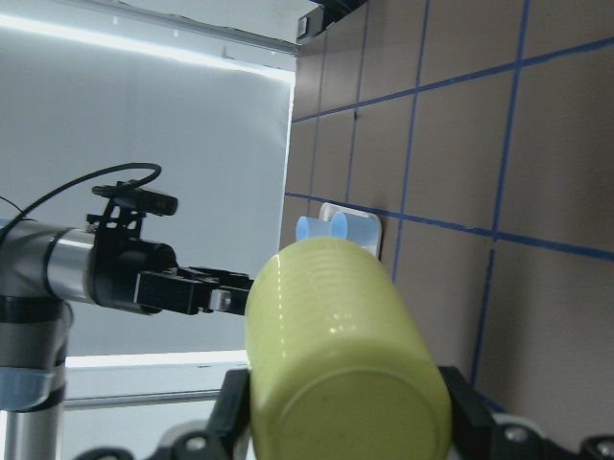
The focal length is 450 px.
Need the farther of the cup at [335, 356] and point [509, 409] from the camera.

point [509, 409]

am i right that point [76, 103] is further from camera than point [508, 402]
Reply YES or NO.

YES

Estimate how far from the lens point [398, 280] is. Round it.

approximately 87cm

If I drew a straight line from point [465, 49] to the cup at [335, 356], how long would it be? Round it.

approximately 73cm

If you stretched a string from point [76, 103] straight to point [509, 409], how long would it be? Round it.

approximately 243cm

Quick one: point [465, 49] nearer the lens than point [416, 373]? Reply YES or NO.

NO

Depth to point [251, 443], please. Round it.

approximately 14cm

